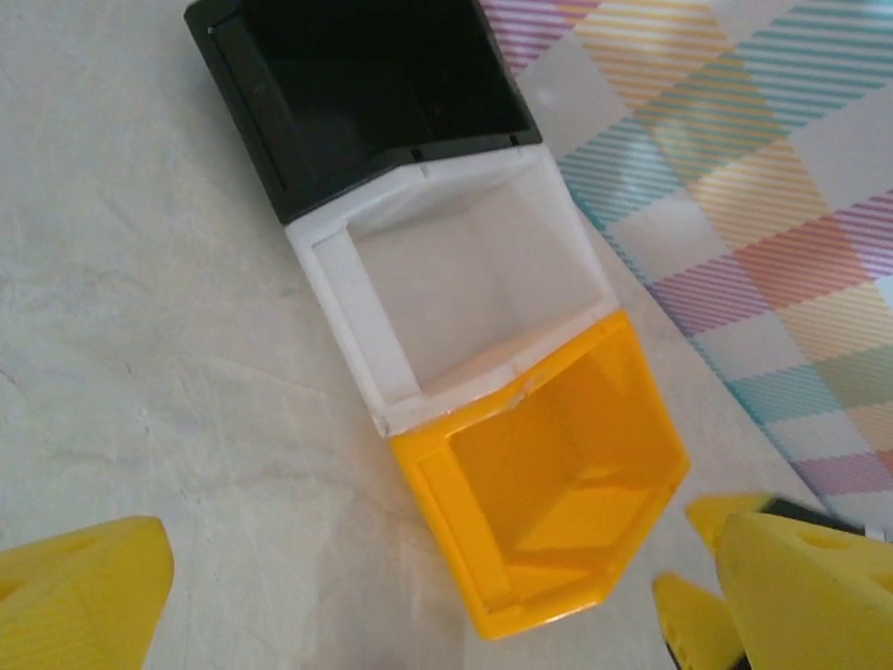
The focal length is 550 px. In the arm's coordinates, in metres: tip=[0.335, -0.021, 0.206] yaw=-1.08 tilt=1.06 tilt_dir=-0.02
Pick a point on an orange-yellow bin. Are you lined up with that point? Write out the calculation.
Orange-yellow bin: at (434, 515)
Going straight down, the gripper lands at: (139, 561)
Error right in the image ≈ 0.128 m
Error up in the image ≈ 0.022 m
Image right, in the arm's axes = (cos(yaw), sin(yaw)) = (cos(-1.08), sin(-1.08)) = (0.471, -0.882)
Image up, in the arm's axes = (-sin(yaw), cos(yaw)) = (0.882, 0.471)
Move = error right · image right + error up · image up = 0.128 · (0.471, -0.882) + 0.022 · (0.882, 0.471) = (0.080, -0.103) m
Target = tip + move = (0.335, -0.021) + (0.080, -0.103) = (0.415, -0.124) m
Length of the move = √(0.080² + (-0.103)²) = 0.130 m
Lined up (within 0.02 m)? 0.130 ≥ 0.02, so no
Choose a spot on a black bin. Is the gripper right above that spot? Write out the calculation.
Black bin: at (237, 97)
Going straight down, the gripper lands at: (139, 561)
Error right in the image ≈ -0.007 m (as if seen from straight overhead; perspective puts the point's pixel right of the landing spot)
Error up in the image ≈ 0.219 m
Image right, in the arm's axes = (cos(yaw), sin(yaw)) = (cos(-1.08), sin(-1.08)) = (0.471, -0.882)
Image up, in the arm's axes = (-sin(yaw), cos(yaw)) = (0.882, 0.471)
Move = error right · image right + error up · image up = -0.007 · (0.471, -0.882) + 0.219 · (0.882, 0.471) = (0.190, 0.109) m
Target = tip + move = (0.335, -0.021) + (0.190, 0.109) = (0.525, 0.088) m
Length of the move = √(0.190² + 0.109²) = 0.219 m
Lined up (within 0.02 m)? 0.219 ≥ 0.02, so no
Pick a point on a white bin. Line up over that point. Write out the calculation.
White bin: at (342, 306)
Going straight down, the gripper lands at: (139, 561)
Error right in the image ≈ 0.062 m
Error up in the image ≈ 0.120 m
Image right, in the arm's axes = (cos(yaw), sin(yaw)) = (cos(-1.08), sin(-1.08)) = (0.471, -0.882)
Image up, in the arm's axes = (-sin(yaw), cos(yaw)) = (0.882, 0.471)
Move = error right · image right + error up · image up = 0.062 · (0.471, -0.882) + 0.120 · (0.882, 0.471) = (0.135, 0.002) m
Target = tip + move = (0.335, -0.021) + (0.135, 0.002) = (0.470, -0.019) m
Length of the move = √(0.135² + 0.002²) = 0.135 m
Lined up before moving (within 0.02 m)? 0.135 ≥ 0.02, so no
